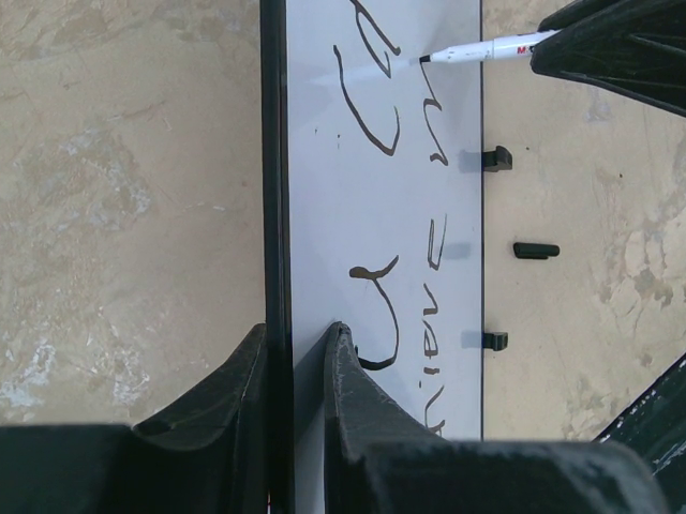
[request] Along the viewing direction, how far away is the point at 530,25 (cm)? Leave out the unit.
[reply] 41.4
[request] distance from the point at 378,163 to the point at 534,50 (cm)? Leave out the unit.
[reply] 9.2
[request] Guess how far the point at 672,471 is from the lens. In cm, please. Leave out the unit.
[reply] 45.5
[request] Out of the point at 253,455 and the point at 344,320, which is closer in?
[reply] point at 253,455
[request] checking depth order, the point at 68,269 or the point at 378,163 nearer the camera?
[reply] point at 378,163
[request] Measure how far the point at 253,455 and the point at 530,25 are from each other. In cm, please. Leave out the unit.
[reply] 44.8
